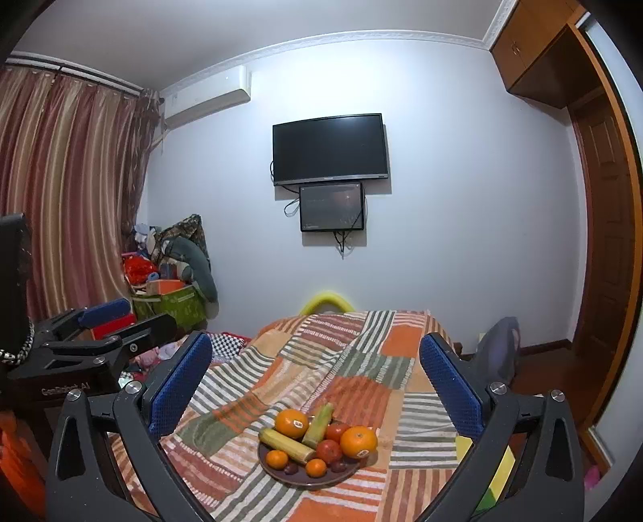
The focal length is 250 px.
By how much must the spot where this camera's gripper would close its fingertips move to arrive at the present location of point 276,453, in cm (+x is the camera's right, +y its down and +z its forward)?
(-6.5, 27.7, 19.6)

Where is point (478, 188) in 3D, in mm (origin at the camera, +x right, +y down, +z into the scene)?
(1039, -491, 1275)

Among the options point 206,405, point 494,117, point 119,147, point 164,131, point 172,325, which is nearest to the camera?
point 172,325

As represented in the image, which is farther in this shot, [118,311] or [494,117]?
[494,117]

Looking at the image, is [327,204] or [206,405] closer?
[206,405]

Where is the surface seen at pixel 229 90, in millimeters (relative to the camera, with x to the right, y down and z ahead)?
(-623, -1286, 1406)

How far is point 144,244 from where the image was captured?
1662 millimetres

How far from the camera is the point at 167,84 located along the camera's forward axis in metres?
1.538

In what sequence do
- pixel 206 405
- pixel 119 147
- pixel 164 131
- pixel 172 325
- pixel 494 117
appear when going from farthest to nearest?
1. pixel 164 131
2. pixel 119 147
3. pixel 494 117
4. pixel 206 405
5. pixel 172 325

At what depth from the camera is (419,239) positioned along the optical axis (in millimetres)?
1425

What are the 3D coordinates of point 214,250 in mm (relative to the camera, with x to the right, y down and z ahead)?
(-753, -119, 1766)

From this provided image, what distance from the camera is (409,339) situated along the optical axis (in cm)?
74.8

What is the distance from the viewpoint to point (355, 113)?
4.538 ft

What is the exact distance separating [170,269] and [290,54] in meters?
1.864

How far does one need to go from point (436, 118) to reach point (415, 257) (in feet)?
3.087

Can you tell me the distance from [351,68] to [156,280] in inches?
77.74

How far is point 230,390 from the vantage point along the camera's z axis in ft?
1.795

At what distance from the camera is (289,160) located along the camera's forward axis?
1.466m

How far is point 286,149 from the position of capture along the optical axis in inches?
57.48

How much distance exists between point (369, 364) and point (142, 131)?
8.023 ft

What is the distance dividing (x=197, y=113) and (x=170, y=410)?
2218 mm

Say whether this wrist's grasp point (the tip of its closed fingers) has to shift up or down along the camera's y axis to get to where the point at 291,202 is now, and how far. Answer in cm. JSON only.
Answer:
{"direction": "up", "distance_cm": 45.3}

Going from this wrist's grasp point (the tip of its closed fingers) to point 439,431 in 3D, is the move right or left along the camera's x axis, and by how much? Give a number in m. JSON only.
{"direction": "right", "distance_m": 0.242}

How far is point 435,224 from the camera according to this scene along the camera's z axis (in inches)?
54.49

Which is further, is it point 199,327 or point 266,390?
point 199,327

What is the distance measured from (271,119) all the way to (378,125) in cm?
74.4

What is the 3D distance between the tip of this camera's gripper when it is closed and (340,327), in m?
0.739
